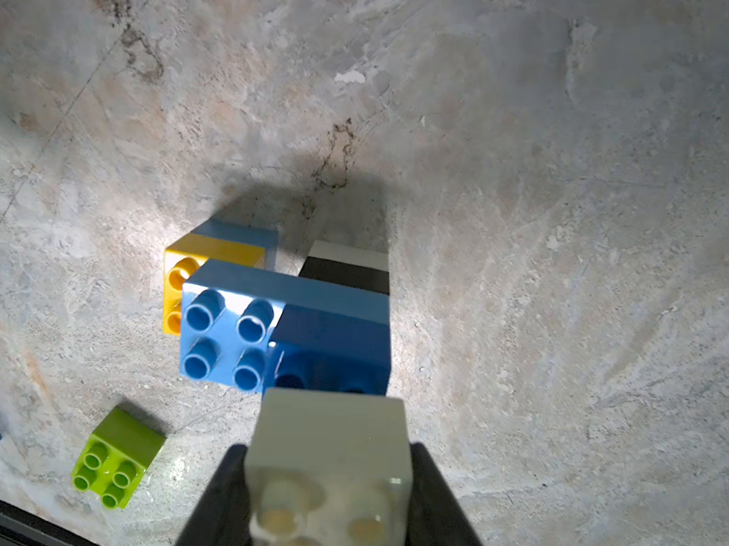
A grasp on the lime-green brick requires a jaw opening of about 3.2 centimetres.
The lime-green brick has a depth from the camera of 20.3 centimetres.
